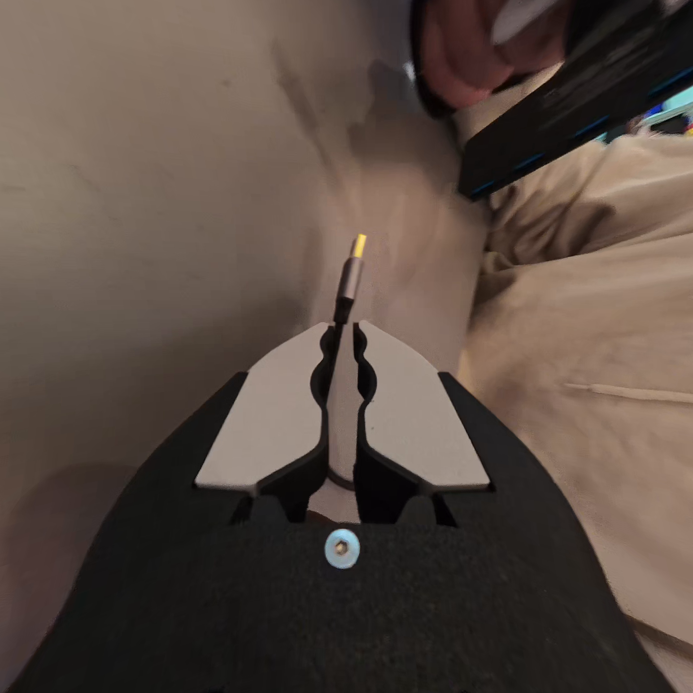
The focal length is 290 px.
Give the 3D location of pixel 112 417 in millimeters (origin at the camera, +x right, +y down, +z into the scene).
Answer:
(-81, 24, 101)

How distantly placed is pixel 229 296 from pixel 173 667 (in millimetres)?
116

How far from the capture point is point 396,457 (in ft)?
0.224

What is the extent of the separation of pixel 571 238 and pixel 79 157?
0.479m

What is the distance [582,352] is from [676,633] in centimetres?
23.3

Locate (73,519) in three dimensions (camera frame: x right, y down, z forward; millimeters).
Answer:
(-88, 55, 93)

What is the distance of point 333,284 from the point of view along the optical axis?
0.173 m

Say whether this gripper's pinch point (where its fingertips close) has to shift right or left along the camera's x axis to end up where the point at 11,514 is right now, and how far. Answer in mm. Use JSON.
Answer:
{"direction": "left", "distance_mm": 96}

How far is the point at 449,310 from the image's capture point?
0.896 feet

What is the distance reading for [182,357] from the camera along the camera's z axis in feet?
0.380

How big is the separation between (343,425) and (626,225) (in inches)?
15.93

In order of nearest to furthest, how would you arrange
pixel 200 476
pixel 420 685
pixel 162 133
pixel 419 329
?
pixel 420 685
pixel 200 476
pixel 162 133
pixel 419 329

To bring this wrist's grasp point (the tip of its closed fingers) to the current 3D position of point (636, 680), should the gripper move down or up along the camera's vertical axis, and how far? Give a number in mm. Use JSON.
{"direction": "down", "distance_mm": 55}

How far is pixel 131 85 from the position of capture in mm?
105

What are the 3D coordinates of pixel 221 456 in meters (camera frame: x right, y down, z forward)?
(-0.030, 0.026, 0.068)

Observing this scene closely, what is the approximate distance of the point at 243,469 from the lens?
65 millimetres

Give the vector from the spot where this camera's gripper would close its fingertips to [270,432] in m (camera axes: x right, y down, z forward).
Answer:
(-0.018, 0.032, -0.069)

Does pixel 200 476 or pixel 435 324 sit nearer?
pixel 200 476

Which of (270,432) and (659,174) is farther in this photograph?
(659,174)

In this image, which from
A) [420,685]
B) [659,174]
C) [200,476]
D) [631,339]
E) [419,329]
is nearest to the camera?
[420,685]

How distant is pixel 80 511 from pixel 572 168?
0.482m

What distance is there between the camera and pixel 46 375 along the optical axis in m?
0.090

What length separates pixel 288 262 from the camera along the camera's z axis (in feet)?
0.496

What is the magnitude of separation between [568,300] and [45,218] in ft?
1.350

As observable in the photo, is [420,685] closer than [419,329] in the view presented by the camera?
Yes

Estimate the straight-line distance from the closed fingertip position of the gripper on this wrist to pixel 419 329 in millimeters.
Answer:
113

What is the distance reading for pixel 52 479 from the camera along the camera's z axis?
0.090 m
